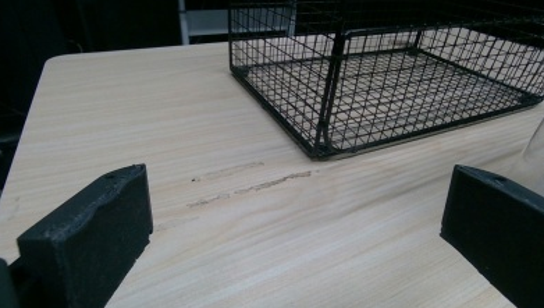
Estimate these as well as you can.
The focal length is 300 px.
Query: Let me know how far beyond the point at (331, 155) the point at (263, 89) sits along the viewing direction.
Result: about 4 inches
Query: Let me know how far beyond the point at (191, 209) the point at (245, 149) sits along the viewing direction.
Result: about 2 inches
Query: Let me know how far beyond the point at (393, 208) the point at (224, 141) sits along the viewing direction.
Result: about 2 inches
